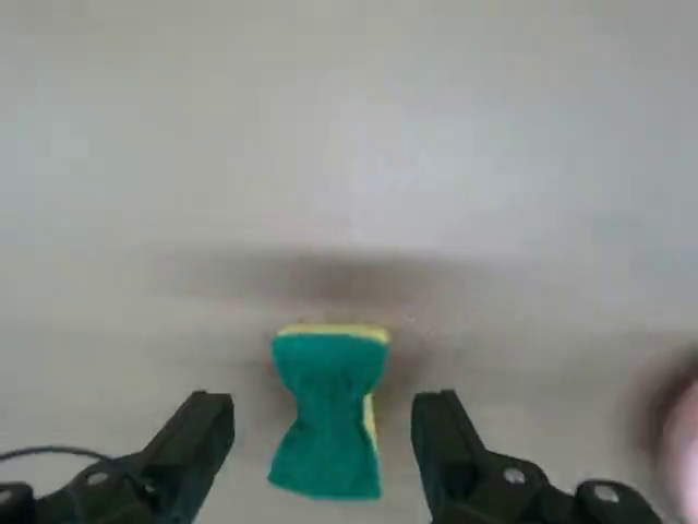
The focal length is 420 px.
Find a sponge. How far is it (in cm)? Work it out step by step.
Position in the image: (327, 417)
Edge pixels: (327, 498), (330, 324)
Size in pixels = sqrt((330 - 327)^2 + (498 - 324)^2) = 174 px
True size ≈ 10.1 cm
Distance from the camera = focal length * true size / size in pixels = 420 * 10.1 / 174 = 24.4 cm
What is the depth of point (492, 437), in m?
0.269
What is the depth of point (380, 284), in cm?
26.5
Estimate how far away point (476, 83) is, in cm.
24.8
